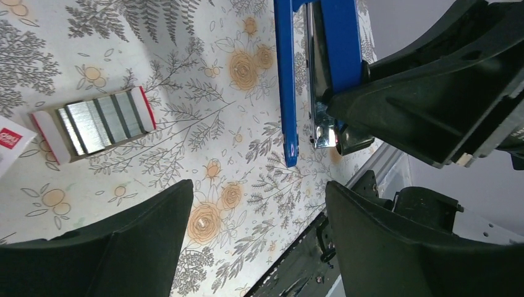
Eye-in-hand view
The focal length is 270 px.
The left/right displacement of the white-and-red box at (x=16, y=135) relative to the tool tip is 151 mm to the left.
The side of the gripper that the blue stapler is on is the right.
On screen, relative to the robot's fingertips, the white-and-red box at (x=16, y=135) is higher.
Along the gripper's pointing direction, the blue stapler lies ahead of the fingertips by 61 mm.
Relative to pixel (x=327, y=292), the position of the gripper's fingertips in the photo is higher.
